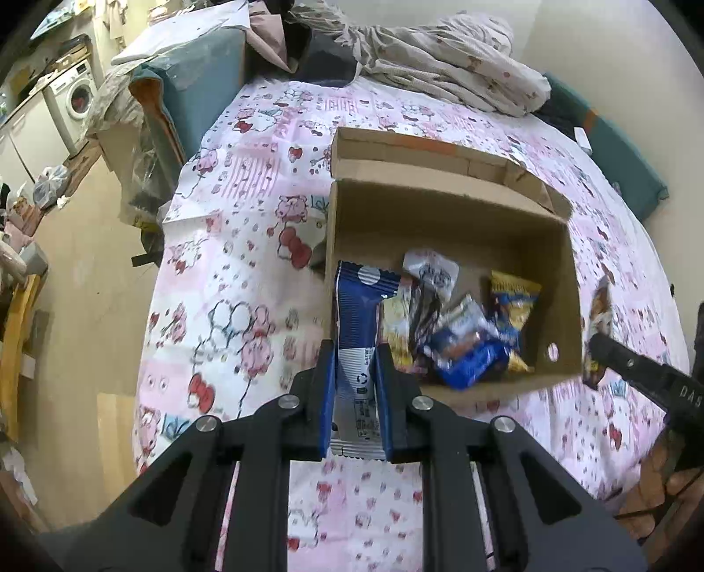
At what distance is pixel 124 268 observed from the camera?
30.61 inches

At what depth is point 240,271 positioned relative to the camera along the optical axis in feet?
1.052

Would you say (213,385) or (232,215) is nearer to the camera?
(213,385)

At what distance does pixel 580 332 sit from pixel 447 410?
26.7 centimetres

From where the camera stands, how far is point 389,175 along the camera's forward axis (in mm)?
249

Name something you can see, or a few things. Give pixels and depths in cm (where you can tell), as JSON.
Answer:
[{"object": "washing machine", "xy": [74, 97]}, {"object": "teal cushion block", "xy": [203, 83], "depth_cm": 33.8}, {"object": "pink cartoon-print sheet", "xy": [247, 273], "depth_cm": 32.0}, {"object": "wooden floor", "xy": [88, 273]}, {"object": "open cardboard box", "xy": [448, 211], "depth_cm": 26.1}]

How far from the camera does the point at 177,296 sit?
11.77 inches

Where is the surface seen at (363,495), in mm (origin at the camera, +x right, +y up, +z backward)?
(10, -217, -213)

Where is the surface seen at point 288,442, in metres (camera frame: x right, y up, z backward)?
(-0.019, -0.047, -0.068)

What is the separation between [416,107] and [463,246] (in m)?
0.544

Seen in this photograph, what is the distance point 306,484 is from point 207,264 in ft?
0.948

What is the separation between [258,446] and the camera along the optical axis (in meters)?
0.061

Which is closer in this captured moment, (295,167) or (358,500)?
(358,500)

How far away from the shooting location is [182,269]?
320 mm

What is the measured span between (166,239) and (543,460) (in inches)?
18.46

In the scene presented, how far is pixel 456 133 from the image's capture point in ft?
1.842

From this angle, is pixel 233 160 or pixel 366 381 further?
pixel 233 160

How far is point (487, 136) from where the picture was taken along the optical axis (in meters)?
0.595
